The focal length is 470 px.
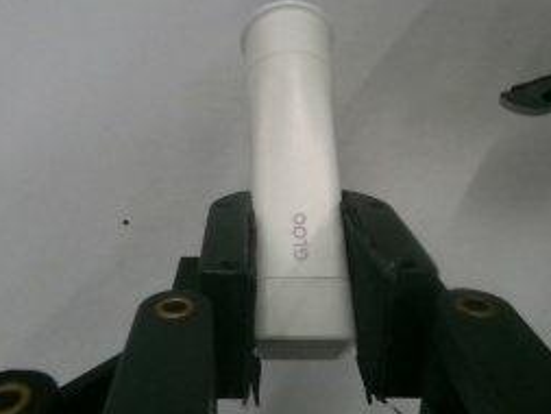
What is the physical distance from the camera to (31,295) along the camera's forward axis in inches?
5.65

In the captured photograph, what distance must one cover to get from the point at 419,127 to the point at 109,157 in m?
0.118

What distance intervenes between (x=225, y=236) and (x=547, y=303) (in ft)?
0.389

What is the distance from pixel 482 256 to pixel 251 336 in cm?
10.9

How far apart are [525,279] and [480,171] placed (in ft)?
0.138

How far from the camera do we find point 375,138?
18.2 centimetres

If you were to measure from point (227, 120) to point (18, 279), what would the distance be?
0.303ft

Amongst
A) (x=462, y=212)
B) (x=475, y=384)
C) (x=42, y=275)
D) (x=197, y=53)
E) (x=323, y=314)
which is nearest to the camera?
(x=475, y=384)

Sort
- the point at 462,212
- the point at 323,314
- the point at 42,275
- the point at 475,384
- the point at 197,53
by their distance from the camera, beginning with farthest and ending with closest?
the point at 197,53, the point at 462,212, the point at 42,275, the point at 323,314, the point at 475,384

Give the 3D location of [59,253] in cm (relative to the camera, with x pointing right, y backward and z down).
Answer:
(-7.1, -15.1, 1.5)

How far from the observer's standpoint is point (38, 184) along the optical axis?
0.163 meters

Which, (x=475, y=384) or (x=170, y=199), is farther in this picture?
(x=170, y=199)

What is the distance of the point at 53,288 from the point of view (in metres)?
0.145

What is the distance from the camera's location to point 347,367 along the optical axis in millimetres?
139

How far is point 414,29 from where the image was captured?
0.700 ft

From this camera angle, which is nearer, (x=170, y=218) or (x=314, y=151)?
(x=314, y=151)

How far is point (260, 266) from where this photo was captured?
0.086 metres

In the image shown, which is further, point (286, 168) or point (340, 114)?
point (340, 114)

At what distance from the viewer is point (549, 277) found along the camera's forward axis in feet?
0.515

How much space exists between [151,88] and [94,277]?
0.269ft

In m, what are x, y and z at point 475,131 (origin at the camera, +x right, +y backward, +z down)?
(0.076, -0.186, -0.029)

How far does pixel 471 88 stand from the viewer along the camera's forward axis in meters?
0.197

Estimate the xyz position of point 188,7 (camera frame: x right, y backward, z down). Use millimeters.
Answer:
(-40, -214, -91)
